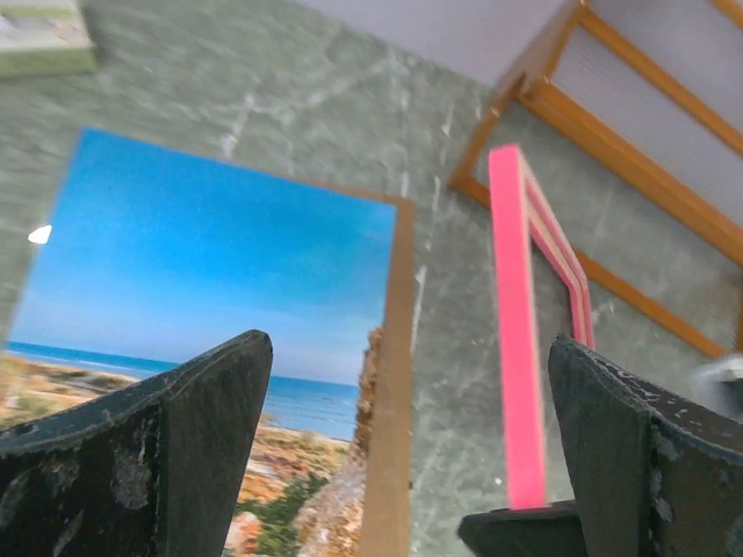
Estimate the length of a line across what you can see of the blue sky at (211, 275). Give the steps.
Physical span ~ 29.4 cm
Opposite edges: (51, 235), (381, 319)
Span in pixels = sqrt((381 - 51)**2 + (319 - 235)**2) = 341 px
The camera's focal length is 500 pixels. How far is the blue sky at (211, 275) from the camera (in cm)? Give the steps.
Distance from the camera = focal length * physical span / span in pixels = 500 * 29.4 / 341 = 43.1 cm
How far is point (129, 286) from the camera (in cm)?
42.7
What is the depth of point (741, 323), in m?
0.721
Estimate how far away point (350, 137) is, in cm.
55.9
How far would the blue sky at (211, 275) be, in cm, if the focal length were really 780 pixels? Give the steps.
Distance from the camera = focal length * physical span / span in pixels = 780 * 29.4 / 341 = 67.2 cm
